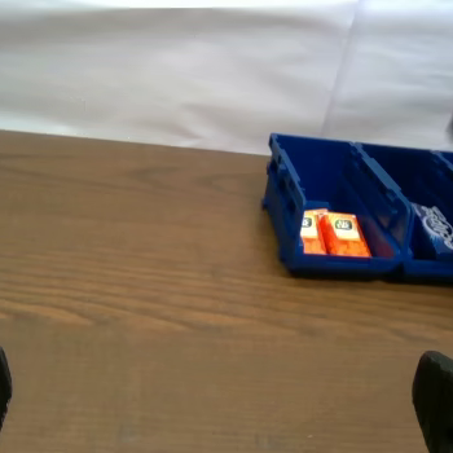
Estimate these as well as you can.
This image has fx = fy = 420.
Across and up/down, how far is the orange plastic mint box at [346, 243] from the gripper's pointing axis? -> It's 11.7cm right and 12.2cm down.
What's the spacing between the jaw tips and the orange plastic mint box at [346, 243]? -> The gap is 32.9cm.
